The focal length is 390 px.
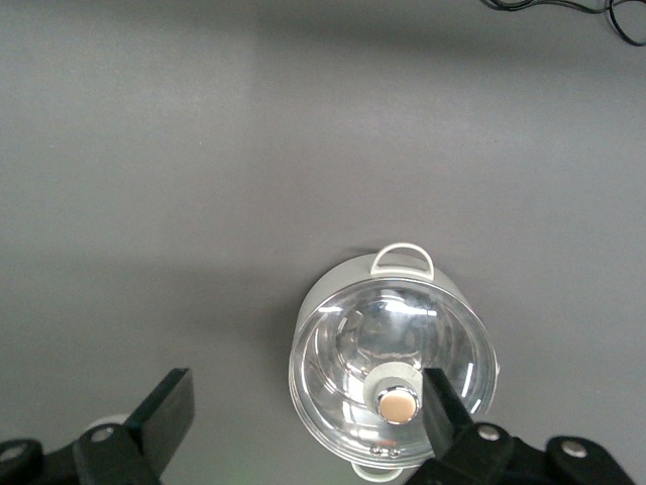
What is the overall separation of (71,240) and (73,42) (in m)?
0.275

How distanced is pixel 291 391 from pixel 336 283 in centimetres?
13.7

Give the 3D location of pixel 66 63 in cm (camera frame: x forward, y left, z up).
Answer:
(52.9, 35.6, 24.7)

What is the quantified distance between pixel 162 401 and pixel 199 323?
0.492m

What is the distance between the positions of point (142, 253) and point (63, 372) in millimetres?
244

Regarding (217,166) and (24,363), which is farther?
(24,363)

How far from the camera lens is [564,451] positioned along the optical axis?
9.4cm

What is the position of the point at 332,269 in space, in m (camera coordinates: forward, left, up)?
(0.545, -0.009, -0.035)

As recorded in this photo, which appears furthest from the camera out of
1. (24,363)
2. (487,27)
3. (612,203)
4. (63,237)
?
(24,363)

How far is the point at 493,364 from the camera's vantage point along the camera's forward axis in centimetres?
44.1

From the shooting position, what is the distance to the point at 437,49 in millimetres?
511

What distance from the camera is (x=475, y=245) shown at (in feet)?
1.820

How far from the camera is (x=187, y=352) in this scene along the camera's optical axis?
0.601m

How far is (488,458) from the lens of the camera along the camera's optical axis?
0.306 feet

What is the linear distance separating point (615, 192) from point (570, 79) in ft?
0.546

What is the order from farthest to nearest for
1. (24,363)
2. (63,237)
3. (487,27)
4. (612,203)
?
(24,363)
(63,237)
(612,203)
(487,27)

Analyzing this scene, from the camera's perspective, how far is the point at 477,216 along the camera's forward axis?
547 mm

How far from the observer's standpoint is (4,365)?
61.6 cm

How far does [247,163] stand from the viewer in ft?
1.787

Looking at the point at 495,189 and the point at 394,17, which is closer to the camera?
the point at 394,17

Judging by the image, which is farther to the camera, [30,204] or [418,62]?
[30,204]

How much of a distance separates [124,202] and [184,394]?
49.4 centimetres

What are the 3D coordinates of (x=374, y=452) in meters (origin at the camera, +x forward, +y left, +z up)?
(0.458, -0.058, -0.245)
